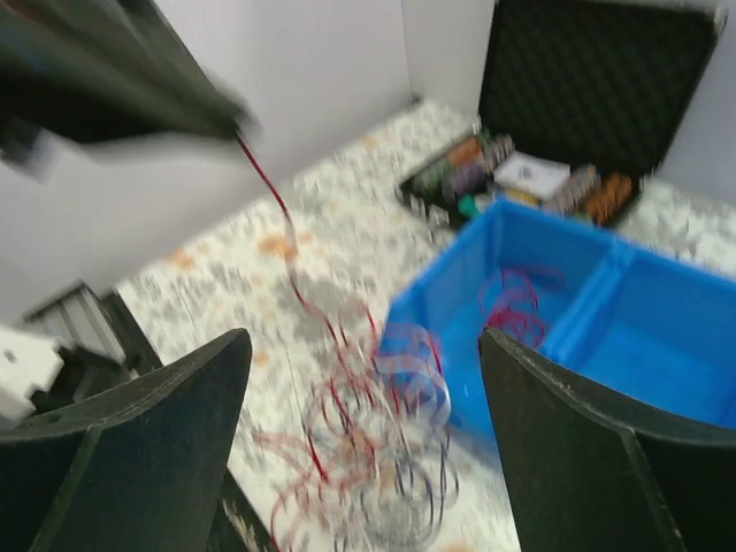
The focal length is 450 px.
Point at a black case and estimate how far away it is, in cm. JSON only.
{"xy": [591, 81], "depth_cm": 62.9}
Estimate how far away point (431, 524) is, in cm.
41.3
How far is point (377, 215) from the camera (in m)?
0.72
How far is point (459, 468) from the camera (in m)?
0.44
